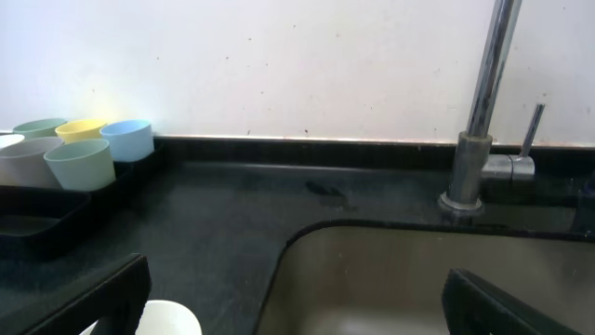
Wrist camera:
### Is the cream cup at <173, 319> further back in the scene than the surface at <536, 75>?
No

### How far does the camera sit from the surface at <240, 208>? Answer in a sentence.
In this image, the depth of the surface at <240, 208> is roughly 42.9 cm.

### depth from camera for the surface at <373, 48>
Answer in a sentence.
Along the camera's viewing axis, the surface at <373, 48> is 43.3 cm out.

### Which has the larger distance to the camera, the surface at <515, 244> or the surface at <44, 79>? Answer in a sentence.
Between the surface at <515, 244> and the surface at <44, 79>, the more distant from the lens is the surface at <44, 79>.

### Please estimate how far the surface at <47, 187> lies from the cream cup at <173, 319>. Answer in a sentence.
The distance from the surface at <47, 187> to the cream cup at <173, 319> is 38.3 cm.

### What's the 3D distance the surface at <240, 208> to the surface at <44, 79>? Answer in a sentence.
Between the surface at <240, 208> and the surface at <44, 79>, the distance is 45.6 cm.

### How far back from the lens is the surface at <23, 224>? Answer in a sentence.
The surface at <23, 224> lies at roughly 41.5 cm from the camera.

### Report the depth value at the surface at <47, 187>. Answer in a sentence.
The estimated depth of the surface at <47, 187> from the camera is 43.1 cm.

